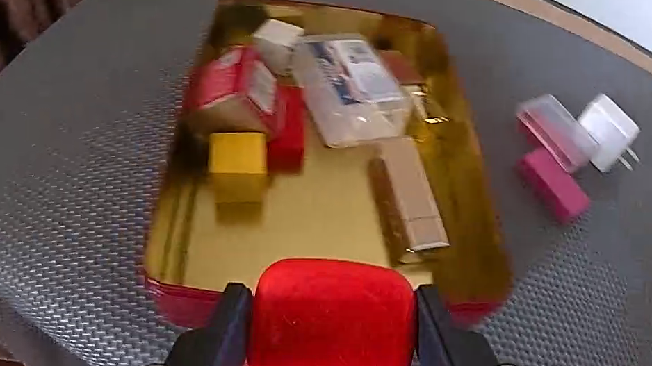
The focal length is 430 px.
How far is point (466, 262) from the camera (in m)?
0.24
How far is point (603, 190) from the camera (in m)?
0.32
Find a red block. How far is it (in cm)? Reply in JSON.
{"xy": [540, 171], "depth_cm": 29.3}
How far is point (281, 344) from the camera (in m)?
0.11
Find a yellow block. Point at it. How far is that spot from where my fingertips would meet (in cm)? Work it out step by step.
Where the fingertips would meet: at (328, 289), depth: about 13.1 cm
Yellow block: at (239, 155), depth: about 23.6 cm
Ahead = object depth - fingertip depth = 23.6 - 13.1 = 10.5 cm
Right of the fingertips: about -5.0 cm
Down from the fingertips: about -4.8 cm
Straight-line distance = sqrt(ahead^2 + right^2 + down^2) = sqrt(10.5^2 + (-5.0)^2 + (-4.8)^2) = 12.6 cm
